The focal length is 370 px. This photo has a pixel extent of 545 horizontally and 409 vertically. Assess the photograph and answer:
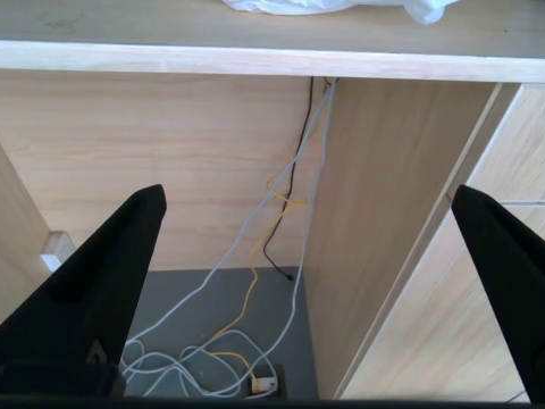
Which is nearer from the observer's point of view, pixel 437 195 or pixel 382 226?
pixel 437 195

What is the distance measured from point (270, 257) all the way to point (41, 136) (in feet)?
2.226

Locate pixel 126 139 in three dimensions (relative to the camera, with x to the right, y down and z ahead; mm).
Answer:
(-324, -143, 846)

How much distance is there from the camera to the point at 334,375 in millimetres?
827

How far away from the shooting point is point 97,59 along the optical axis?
26.1cm

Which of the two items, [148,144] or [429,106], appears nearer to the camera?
[429,106]

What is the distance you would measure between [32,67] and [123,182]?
0.702 metres

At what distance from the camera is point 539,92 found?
29.1cm

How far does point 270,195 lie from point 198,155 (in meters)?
0.214

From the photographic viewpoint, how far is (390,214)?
0.518 m

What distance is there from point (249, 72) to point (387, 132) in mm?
299

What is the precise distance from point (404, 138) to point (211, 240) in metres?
0.749

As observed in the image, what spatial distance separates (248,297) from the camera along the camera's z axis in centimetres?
113.2

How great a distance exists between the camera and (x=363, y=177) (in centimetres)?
61.2

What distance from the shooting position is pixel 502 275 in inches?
3.92

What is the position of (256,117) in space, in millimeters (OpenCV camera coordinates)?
(-36, -185, 818)

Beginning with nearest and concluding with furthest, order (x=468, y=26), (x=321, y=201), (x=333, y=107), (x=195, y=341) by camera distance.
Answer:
(x=468, y=26) → (x=333, y=107) → (x=321, y=201) → (x=195, y=341)

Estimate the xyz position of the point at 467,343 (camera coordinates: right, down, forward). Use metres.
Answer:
(0.326, 0.234, 0.612)

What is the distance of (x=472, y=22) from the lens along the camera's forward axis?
313 millimetres

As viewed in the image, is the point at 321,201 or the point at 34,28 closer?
the point at 34,28

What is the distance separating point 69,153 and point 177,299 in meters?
0.509

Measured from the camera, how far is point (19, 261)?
34.58 inches

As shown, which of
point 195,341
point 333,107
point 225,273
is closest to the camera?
point 333,107
